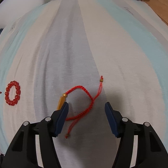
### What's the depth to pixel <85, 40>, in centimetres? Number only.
19.3

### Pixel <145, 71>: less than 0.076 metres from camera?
no

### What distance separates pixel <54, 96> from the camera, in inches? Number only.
5.8

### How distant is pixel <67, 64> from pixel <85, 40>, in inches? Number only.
3.4

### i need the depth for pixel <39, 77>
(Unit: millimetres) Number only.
165

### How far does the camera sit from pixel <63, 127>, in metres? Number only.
0.127

